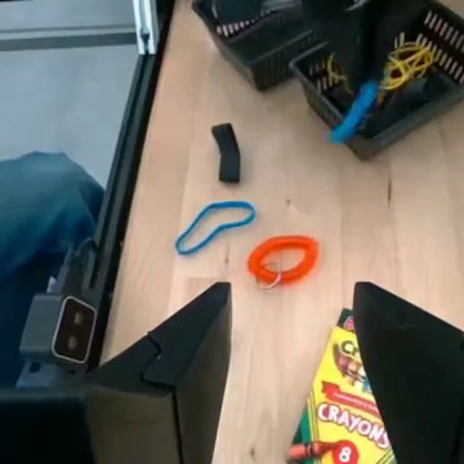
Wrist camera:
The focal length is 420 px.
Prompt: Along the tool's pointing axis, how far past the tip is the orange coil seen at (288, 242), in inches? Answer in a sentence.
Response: Counting only the direction the gripper points, the orange coil seen at (288, 242) is ahead of the jaw tips by 9 inches.

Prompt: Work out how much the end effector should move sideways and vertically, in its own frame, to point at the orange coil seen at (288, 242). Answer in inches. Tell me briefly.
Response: Go 1 inch right and 3 inches down.

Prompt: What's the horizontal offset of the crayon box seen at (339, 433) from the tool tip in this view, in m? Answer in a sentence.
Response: With respect to the gripper tips, the lateral displacement of the crayon box seen at (339, 433) is 0.04 metres right.

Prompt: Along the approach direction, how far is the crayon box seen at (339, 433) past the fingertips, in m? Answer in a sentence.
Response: Ignoring sideways offset, the crayon box seen at (339, 433) is ahead of the fingertips along the approach axis by 0.12 metres.

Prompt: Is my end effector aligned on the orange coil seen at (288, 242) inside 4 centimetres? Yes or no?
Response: no

